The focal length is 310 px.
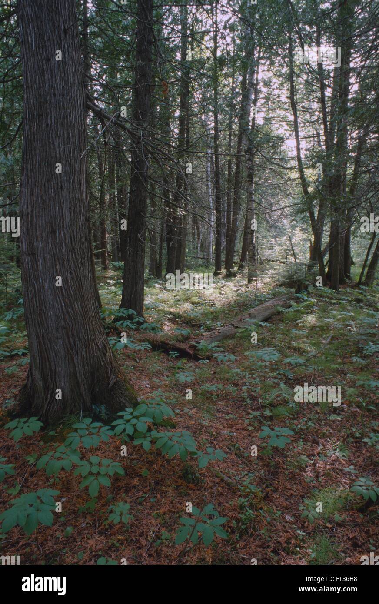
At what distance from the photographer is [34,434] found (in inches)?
136

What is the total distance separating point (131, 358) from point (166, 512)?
337 cm

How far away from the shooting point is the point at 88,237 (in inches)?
141

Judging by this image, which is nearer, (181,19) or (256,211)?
(181,19)

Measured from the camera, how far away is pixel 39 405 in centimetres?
354

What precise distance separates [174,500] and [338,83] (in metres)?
10.3

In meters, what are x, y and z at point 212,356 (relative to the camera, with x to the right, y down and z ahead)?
(0.49, 1.16, 6.51)

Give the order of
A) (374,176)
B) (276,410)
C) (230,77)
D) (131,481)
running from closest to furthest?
1. (131,481)
2. (276,410)
3. (230,77)
4. (374,176)

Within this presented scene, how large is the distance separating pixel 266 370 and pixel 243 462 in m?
2.56

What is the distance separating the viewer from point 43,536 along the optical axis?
2475 millimetres

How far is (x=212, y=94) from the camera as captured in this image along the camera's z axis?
914cm

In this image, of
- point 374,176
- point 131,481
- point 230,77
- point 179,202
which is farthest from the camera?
point 179,202

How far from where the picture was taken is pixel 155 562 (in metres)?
2.34

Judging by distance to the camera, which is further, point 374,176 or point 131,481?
point 374,176

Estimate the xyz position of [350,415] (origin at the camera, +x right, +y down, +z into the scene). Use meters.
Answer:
(2.32, 1.64, 4.43)

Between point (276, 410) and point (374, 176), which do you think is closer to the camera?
point (276, 410)

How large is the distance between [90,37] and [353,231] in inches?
372

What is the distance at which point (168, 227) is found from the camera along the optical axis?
46.4 feet

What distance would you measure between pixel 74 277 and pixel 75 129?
62.9 inches

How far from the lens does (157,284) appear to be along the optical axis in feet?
43.4

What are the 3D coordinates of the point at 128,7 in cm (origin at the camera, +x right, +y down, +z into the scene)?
(-106, -516, 538)

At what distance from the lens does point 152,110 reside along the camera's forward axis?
7781 millimetres

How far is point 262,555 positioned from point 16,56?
20.6 feet
